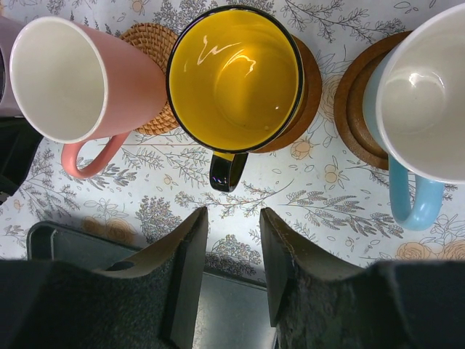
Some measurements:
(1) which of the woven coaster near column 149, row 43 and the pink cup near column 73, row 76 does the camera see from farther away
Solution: The woven coaster.
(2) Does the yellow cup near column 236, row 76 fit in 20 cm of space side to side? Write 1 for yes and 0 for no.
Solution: 1
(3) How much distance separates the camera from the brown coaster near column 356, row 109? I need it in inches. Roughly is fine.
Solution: 9 in.
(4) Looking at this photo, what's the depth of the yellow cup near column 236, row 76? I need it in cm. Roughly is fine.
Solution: 25 cm.
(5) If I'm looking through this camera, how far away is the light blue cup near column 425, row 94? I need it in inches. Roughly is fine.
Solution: 9 in.
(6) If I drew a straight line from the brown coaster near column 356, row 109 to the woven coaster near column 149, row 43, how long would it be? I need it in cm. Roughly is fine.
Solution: 20 cm.
